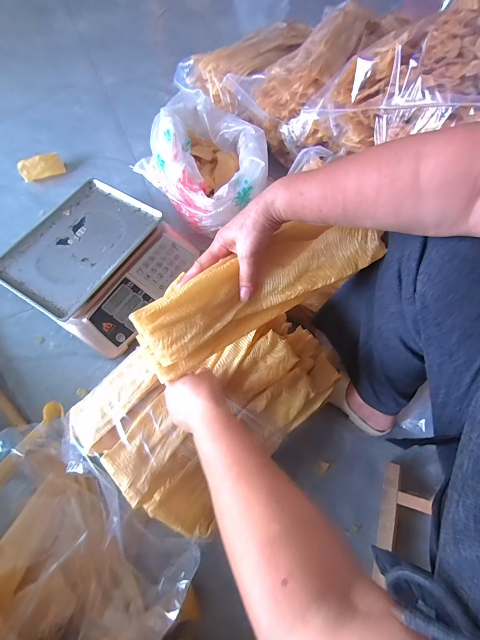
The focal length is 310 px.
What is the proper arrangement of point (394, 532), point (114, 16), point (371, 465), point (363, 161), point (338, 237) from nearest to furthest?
point (363, 161), point (338, 237), point (394, 532), point (371, 465), point (114, 16)

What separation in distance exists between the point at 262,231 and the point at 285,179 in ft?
0.198

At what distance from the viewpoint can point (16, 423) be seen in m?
0.622

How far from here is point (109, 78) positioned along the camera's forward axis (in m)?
1.140

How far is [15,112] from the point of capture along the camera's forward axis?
1.051 m

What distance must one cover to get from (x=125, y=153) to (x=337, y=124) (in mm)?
637

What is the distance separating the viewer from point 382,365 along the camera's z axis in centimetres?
48.3

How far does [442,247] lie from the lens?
0.323 metres

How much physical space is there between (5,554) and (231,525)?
45.0cm

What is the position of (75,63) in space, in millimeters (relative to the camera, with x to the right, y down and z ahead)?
(-634, -987, 1187)

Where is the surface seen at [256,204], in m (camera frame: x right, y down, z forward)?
(0.019, -0.136, 0.361)

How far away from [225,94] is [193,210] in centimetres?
46.0

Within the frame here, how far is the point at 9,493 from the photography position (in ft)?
1.631

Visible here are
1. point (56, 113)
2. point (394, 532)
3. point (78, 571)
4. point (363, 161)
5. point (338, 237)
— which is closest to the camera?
point (363, 161)

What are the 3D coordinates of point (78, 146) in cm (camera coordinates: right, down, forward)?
(-51.1, -54.9, 97.3)

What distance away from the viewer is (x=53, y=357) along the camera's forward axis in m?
0.704

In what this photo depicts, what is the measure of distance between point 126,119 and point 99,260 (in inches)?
25.54

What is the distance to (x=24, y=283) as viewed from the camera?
672 mm

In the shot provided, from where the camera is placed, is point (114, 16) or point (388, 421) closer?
point (388, 421)

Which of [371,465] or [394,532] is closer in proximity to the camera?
[394,532]

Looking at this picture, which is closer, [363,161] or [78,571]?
[363,161]

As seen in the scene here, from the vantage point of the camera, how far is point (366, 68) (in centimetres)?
62.2

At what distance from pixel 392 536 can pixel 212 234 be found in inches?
29.45
